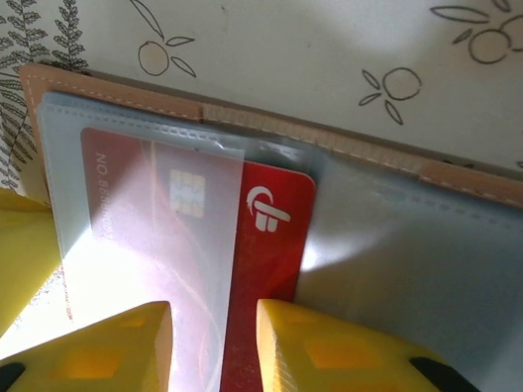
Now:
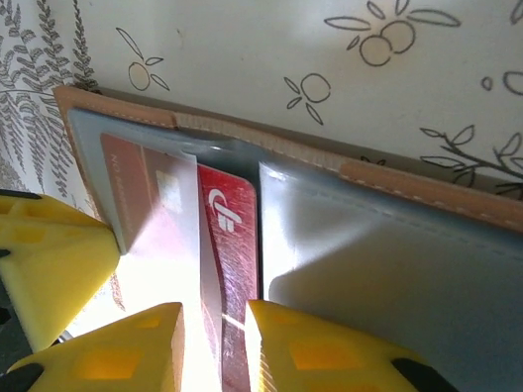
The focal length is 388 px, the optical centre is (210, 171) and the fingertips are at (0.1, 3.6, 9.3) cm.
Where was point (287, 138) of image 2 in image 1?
[355, 138]
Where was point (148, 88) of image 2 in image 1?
[164, 73]
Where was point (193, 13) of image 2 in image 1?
out of view
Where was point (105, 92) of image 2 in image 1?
[98, 75]
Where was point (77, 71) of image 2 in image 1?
[58, 48]
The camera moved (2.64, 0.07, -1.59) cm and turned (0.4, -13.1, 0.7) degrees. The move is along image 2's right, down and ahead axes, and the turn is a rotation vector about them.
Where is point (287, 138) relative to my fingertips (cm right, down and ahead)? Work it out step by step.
Same point in image 1: (355, 138)
Lens distortion: small
Without the rotation = (355, 138) rotated by (-0.4, 13.1, -0.7) degrees = (467, 134)
Disparity in x = 467 - 287 = 180 px
Pixels from centre = 467 - 210 = 257 px
Depth = (focal length × move right - pixels from centre × move ahead) / disparity = (388 × 2.64 - 257 × (-1.59)) / 180 = (1024.32 - (-408.63)) / 180 = 1432.95 / 180 = 8.0 cm
Right of the camera = (x - centre x) × depth / focal length = (287 - 210) × 8.0 / 388 = 1.6 cm
Down from the camera = (y - centre y) × depth / focal length = (138 - 171) × 8.0 / 388 = -0.7 cm
Offset = (right, down, depth) - fingertips = (1.6, -0.7, 8.0) - (0.1, 3.6, 9.3) = (1.5, -4.3, -1.3) cm
If I closed now, would that point be between the fingertips? no
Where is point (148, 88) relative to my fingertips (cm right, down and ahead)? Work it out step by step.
Same point in image 1: (164, 73)
Lens distortion: small
Without the rotation = (164, 73) rotated by (-0.4, 13.1, -0.7) degrees = (252, 76)
Disparity in x = 252 - 148 = 104 px
Pixels from centre = 252 - 210 = 42 px
Depth = (focal length × move right - pixels from centre × move ahead) / disparity = (388 × 2.64 - 42 × (-1.59)) / 104 = (1024.32 - (-66.78)) / 104 = 1091.1 / 104 = 10.5 cm
Right of the camera = (x - centre x) × depth / focal length = (148 - 210) × 10.5 / 388 = -1.7 cm
Down from the camera = (y - centre y) × depth / focal length = (88 - 171) × 10.5 / 388 = -2.2 cm
Offset = (right, down, depth) - fingertips = (-1.7, -2.2, 10.5) - (0.1, 3.6, 9.3) = (-1.8, -5.8, 1.2) cm
If I closed now, would that point be between the fingertips? no
